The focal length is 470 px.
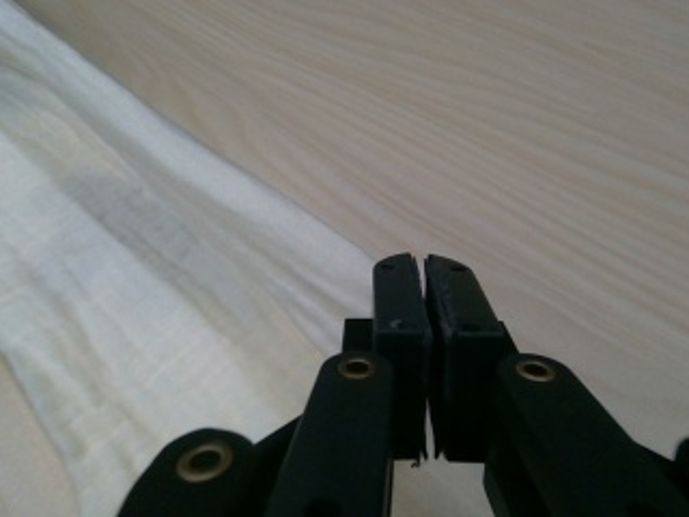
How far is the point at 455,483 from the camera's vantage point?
5.41 inches

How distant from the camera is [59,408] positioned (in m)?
0.161

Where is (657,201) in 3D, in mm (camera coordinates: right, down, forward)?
(133, -24, 190)

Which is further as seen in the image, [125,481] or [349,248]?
[349,248]

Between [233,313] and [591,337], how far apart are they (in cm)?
12.9

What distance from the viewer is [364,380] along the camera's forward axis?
0.227ft

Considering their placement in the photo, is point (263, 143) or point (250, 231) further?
point (263, 143)

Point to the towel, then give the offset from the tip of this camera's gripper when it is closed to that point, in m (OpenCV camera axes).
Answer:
(78,248), offset (-0.124, -0.010, 0.086)

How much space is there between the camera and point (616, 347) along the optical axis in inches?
6.16

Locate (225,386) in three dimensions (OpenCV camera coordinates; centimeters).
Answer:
(-4.0, 4.3, 16.0)

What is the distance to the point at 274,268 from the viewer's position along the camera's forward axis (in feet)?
0.607

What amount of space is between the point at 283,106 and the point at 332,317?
122mm

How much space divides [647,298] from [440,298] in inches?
4.81

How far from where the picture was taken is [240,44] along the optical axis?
0.887 ft

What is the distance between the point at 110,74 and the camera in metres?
0.262

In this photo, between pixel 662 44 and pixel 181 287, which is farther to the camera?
pixel 662 44

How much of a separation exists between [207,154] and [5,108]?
0.388 ft

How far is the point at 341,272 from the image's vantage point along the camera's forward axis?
182mm
